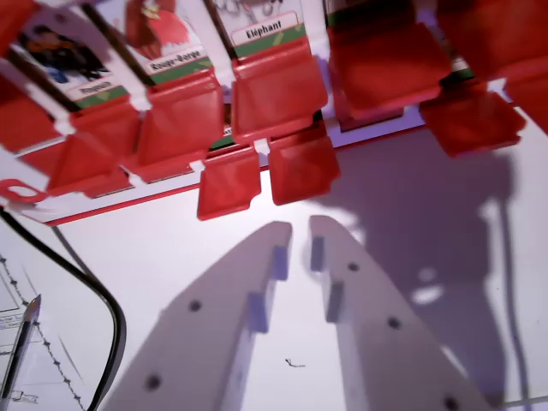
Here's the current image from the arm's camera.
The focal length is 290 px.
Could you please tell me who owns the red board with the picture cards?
I'm sorry, but the photo can't tell me who owns it.
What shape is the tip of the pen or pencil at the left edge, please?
Narrow and pointed.
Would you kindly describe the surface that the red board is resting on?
It is resting on a smooth, white, flat surface.
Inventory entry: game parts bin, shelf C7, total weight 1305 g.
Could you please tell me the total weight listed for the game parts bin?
The total weight listed for the game parts bin is 1305 g.
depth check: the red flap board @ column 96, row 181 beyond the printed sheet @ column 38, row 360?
no
